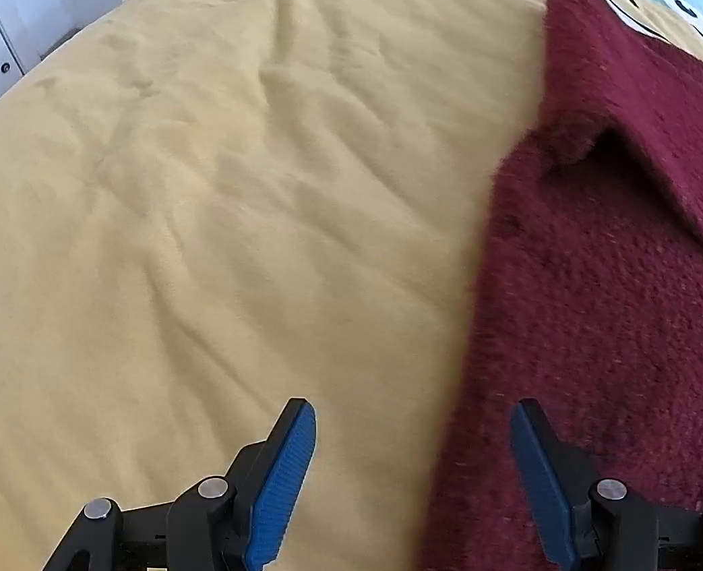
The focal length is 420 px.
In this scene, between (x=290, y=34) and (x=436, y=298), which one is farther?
(x=290, y=34)

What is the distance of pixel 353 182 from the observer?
0.176 m

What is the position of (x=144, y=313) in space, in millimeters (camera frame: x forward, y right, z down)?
(158, -88, 11)

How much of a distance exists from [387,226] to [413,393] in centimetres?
6.7

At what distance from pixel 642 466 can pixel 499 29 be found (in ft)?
0.859

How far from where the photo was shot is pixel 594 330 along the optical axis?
0.138 m

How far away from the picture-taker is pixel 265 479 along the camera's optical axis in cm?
8.0

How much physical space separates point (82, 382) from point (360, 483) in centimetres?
12.4

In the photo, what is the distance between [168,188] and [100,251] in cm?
4.4

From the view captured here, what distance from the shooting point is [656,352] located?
0.135 m

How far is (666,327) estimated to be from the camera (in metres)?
0.137

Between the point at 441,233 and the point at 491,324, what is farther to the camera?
the point at 441,233

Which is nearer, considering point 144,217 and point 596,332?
point 596,332

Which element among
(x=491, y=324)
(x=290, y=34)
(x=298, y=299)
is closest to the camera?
(x=491, y=324)

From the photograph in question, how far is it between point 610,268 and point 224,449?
16.9cm

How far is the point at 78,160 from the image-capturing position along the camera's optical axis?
19.1 cm

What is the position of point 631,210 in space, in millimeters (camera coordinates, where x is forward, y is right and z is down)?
(153, 125, -36)

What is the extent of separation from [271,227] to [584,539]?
154 mm

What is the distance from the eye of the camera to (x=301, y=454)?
10.4 cm

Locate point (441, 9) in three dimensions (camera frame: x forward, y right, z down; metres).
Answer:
(0.228, 0.053, -0.187)

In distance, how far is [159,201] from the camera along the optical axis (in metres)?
0.176

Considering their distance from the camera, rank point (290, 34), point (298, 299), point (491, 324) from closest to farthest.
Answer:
point (491, 324) < point (298, 299) < point (290, 34)

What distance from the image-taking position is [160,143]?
189 mm
